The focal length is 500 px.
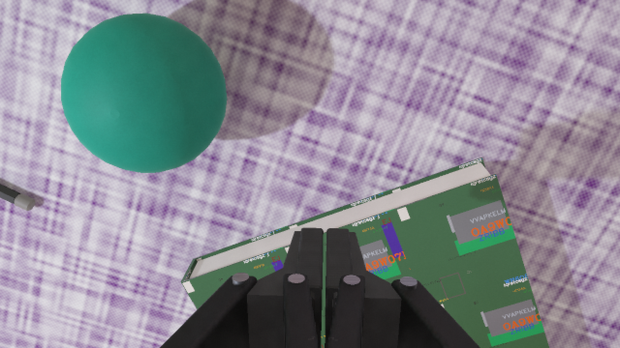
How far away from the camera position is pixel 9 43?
241 millimetres

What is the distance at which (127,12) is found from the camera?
0.233 meters

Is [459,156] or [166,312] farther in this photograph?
[166,312]

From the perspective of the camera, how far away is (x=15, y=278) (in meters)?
0.290

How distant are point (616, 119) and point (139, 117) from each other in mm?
217

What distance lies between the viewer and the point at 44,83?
24.7 centimetres

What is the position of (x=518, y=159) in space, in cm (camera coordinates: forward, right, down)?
(24.8, 10.4, -0.7)

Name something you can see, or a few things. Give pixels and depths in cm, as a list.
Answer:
- ball [143,93]: 18.0 cm

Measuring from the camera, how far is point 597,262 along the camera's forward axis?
0.266m

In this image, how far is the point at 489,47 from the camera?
230mm

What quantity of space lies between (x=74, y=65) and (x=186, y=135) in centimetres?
4.8

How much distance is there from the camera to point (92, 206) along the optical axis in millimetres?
270

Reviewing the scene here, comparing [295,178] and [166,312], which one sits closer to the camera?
[295,178]

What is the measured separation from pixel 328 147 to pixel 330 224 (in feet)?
0.129

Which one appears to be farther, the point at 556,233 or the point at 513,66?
the point at 556,233

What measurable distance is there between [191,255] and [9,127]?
0.115 m

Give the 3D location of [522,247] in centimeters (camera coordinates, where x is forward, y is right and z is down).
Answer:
(26.5, 11.4, 4.0)

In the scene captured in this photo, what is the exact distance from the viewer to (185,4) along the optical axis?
0.755 ft
